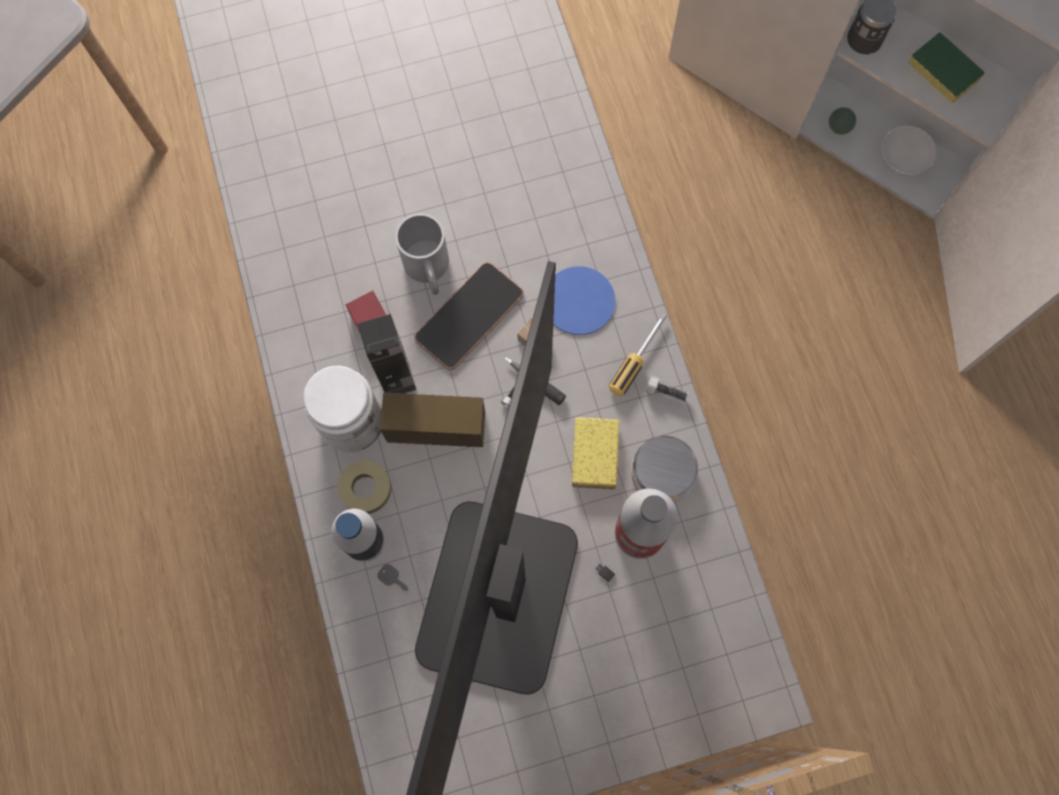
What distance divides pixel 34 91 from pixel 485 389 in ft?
5.016

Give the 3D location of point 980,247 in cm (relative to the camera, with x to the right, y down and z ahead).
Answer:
(85.6, -28.4, 206.7)

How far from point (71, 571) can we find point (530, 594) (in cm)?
114.0

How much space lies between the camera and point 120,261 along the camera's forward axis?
7.480 feet

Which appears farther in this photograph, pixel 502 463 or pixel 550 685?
pixel 550 685

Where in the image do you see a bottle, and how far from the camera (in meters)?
[645,523], 1.262 meters

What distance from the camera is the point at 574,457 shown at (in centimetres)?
142.2

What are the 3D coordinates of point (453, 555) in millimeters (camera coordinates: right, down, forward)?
(-98, 203, 1402)

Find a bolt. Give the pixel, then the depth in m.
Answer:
[664,389], 1.454 m

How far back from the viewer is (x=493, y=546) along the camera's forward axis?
42.46 inches

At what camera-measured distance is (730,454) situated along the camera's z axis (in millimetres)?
2156

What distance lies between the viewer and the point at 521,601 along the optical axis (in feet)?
4.546

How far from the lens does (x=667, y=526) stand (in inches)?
50.21

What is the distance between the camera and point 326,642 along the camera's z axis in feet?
6.759

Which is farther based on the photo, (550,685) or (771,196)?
(771,196)

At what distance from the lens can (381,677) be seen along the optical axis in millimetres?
1370

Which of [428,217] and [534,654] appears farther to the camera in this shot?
[428,217]

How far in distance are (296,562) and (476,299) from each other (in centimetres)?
84.2

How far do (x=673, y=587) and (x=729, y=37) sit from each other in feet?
4.202
